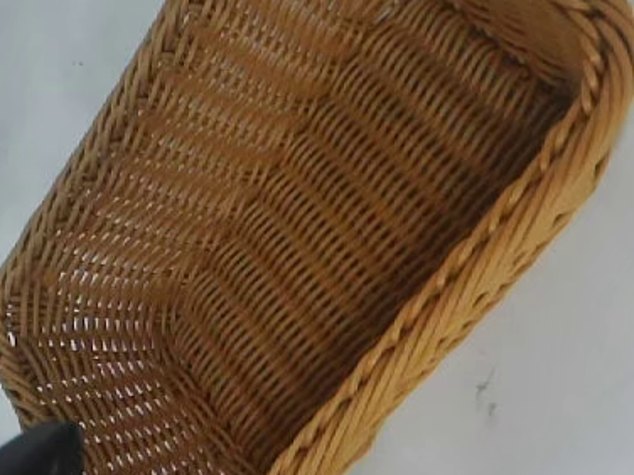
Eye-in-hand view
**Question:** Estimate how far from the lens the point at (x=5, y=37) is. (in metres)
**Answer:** 0.571m

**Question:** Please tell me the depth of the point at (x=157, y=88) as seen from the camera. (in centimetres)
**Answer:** 36.4cm

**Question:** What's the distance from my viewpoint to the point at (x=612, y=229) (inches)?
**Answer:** 12.2in

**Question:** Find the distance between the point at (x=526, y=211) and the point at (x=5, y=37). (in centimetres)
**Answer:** 42.7cm

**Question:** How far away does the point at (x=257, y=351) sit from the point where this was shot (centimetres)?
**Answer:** 39.7cm

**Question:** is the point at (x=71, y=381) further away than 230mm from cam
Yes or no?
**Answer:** yes

